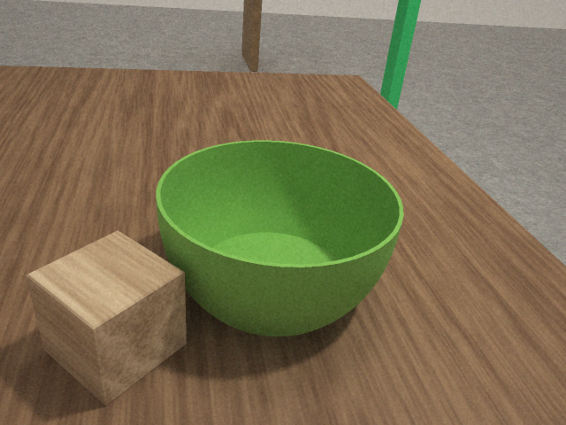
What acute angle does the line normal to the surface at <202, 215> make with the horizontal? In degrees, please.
21
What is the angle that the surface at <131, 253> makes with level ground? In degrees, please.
0
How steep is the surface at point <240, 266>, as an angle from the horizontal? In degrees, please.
89
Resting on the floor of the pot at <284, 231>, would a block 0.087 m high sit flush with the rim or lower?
Nope
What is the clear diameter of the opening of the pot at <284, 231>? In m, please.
0.132
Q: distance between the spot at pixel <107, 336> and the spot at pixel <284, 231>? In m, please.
0.165
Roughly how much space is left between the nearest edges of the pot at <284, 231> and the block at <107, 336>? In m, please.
0.005
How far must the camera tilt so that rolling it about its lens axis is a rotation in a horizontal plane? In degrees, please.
58
